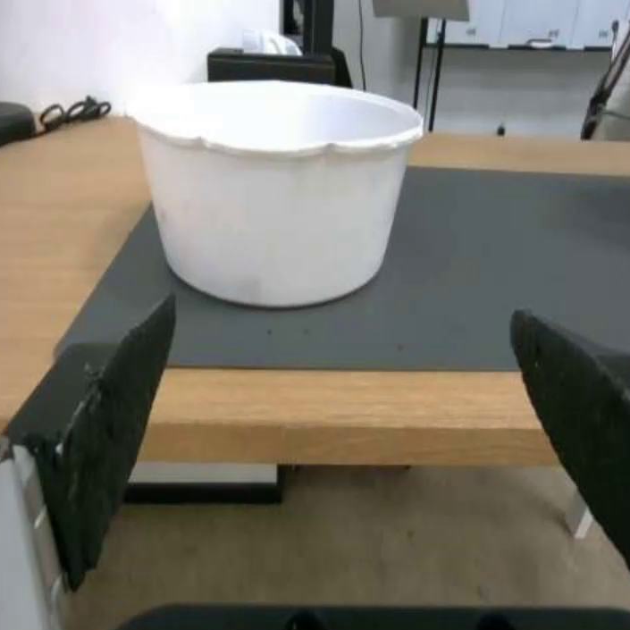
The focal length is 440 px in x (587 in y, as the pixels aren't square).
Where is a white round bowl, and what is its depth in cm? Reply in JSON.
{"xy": [273, 177], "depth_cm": 26.5}
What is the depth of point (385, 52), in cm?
281.5
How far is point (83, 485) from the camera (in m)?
0.08
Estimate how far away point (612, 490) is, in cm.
8.7
